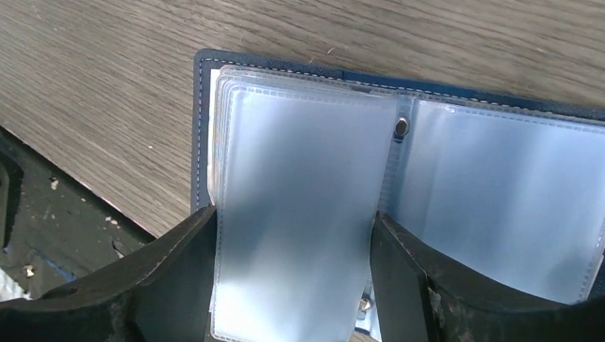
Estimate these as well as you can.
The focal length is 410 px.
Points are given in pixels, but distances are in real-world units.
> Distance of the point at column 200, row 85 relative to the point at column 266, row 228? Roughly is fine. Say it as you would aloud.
eight centimetres
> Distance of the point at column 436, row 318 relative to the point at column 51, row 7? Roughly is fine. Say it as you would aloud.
twenty-six centimetres
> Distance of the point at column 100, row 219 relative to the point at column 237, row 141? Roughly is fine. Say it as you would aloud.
fifteen centimetres
